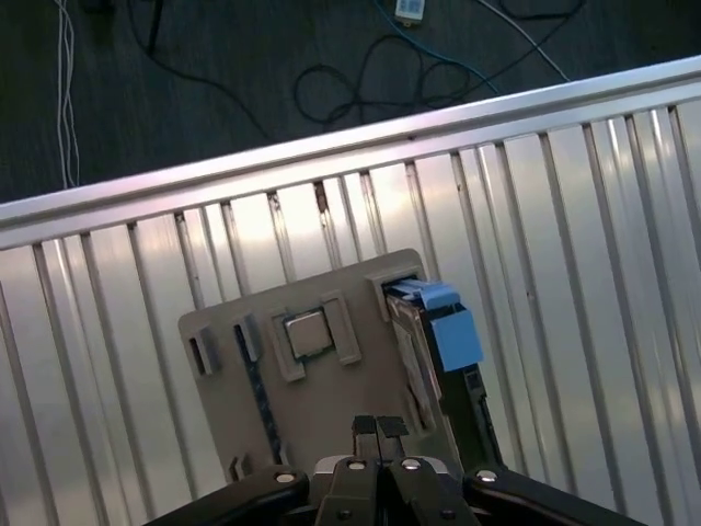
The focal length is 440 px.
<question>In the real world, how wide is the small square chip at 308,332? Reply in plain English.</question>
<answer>Measured across, the small square chip at 308,332 comes to 3.2 centimetres.</answer>
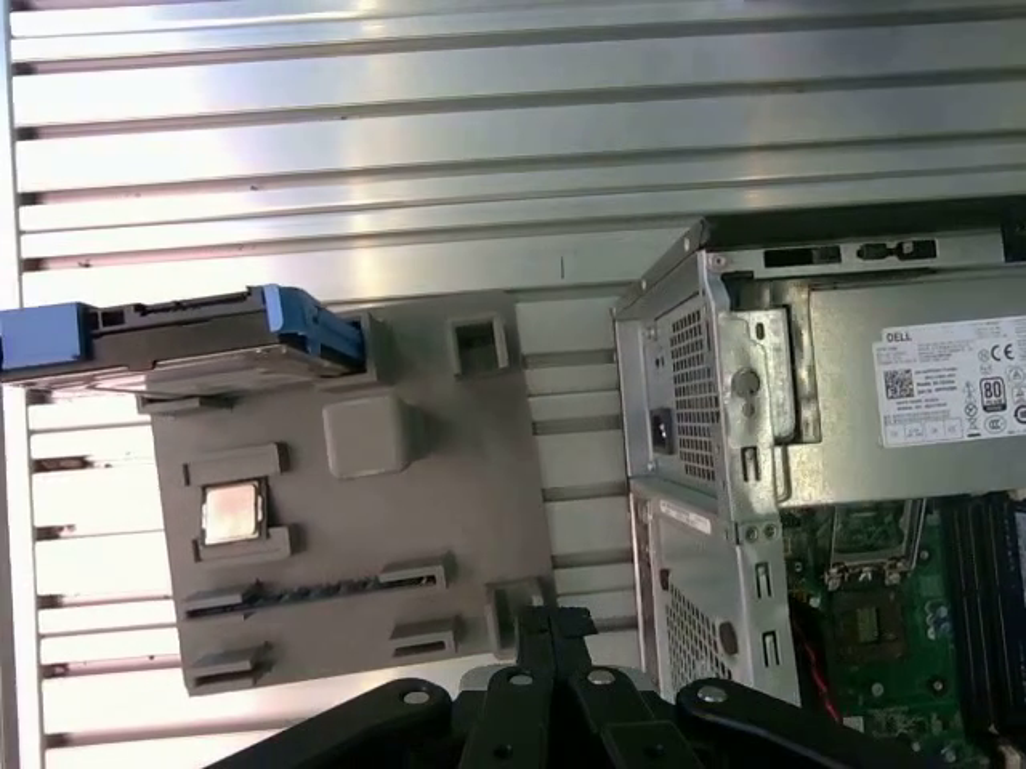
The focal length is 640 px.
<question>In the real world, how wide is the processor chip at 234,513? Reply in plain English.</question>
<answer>Measured across, the processor chip at 234,513 comes to 3.7 centimetres.</answer>
